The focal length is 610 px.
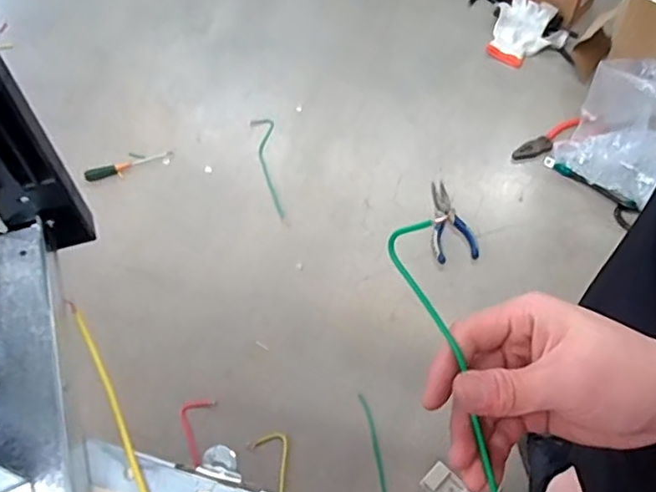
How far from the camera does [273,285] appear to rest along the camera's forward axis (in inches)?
35.80

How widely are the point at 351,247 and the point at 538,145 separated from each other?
37.3 cm

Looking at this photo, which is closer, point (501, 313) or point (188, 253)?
point (501, 313)

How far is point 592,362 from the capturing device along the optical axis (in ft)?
0.99

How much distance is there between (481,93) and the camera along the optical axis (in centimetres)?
113.4

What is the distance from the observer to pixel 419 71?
3.842 feet

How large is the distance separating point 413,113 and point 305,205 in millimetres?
284

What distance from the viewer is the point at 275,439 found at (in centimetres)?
78.4

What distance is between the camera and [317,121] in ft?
3.66

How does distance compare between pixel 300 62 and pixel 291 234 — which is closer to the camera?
pixel 291 234

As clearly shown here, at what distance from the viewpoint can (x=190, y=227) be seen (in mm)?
988

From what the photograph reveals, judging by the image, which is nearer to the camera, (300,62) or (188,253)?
(188,253)

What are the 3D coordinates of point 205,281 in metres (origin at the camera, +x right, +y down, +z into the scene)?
(-0.182, 0.053, 0.920)

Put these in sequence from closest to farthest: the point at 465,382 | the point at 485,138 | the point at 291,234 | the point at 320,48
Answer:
the point at 465,382 < the point at 291,234 < the point at 485,138 < the point at 320,48

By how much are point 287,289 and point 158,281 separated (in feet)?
0.64

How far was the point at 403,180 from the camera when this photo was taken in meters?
1.03

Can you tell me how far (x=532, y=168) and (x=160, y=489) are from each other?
0.86 m

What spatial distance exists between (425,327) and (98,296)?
0.49 metres

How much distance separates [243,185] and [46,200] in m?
0.66

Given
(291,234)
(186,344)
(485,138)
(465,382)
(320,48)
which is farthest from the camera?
(320,48)

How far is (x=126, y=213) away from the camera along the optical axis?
1.00 metres

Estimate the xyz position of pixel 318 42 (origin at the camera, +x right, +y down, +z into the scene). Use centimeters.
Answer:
(-1.7, -40.2, 121.7)

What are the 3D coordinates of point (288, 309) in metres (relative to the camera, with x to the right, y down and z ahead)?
(-0.057, 0.093, 0.892)
